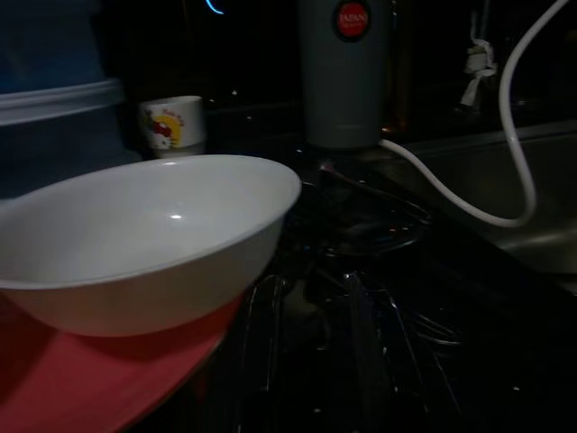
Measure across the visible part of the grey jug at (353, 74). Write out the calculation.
Physical size ≈ 11.0 cm
Edges: (302, 74), (385, 74)
Size in the image = 385 − 302 = 83 px
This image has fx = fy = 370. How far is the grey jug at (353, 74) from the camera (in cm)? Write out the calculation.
Depth = focal length × physical size ÷ size in the image = 370 × 11.0 ÷ 83 = 49.0 cm
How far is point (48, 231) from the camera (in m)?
0.205
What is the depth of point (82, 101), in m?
0.368
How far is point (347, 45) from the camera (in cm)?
45.0
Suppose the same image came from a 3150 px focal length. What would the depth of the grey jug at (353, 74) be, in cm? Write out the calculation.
Depth = focal length × physical size ÷ size in the image = 3150 × 11.0 ÷ 83 = 417.5 cm
